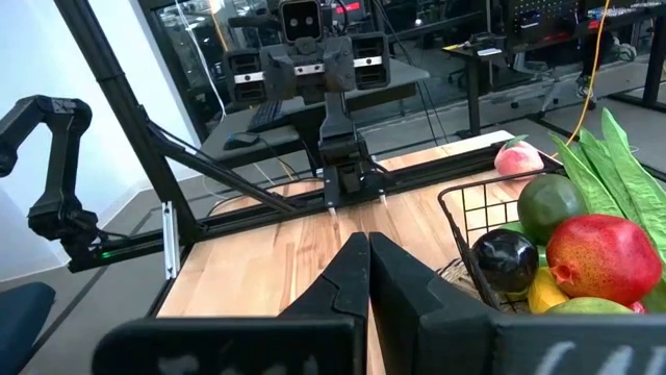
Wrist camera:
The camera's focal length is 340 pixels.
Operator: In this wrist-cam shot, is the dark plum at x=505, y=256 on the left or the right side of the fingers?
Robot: right
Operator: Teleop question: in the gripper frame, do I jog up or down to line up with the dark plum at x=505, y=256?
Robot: Down
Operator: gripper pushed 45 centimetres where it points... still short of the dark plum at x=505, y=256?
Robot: No
